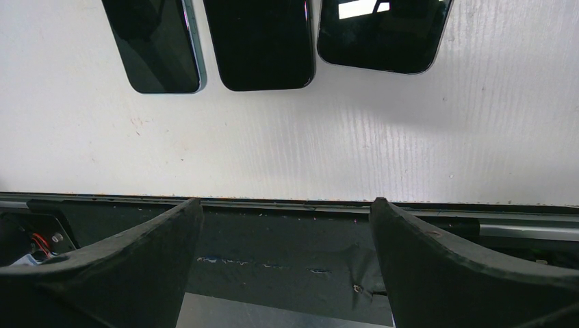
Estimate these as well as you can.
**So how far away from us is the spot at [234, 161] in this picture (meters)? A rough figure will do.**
0.26 meters

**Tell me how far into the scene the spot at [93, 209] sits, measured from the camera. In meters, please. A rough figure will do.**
0.36 meters

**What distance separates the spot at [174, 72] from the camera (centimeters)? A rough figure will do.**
23 centimeters

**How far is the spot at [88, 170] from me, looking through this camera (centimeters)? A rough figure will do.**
33 centimeters

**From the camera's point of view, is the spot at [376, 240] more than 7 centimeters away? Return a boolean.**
True

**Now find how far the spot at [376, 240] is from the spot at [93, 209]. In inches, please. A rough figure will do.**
14 inches

